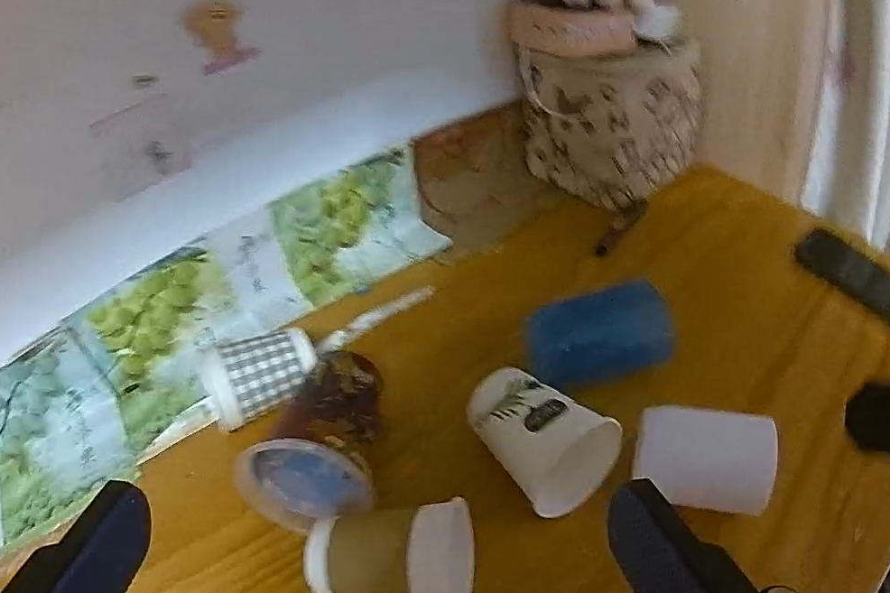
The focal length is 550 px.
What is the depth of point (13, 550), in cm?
37.4
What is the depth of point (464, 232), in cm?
56.8
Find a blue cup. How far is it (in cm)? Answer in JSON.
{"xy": [600, 331], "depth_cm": 36.6}
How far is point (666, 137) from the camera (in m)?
0.527
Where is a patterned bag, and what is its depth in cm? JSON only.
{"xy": [607, 123], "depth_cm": 48.5}
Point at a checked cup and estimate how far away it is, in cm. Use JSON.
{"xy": [256, 368], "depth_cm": 40.2}
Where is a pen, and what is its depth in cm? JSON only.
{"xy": [620, 230], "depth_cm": 50.9}
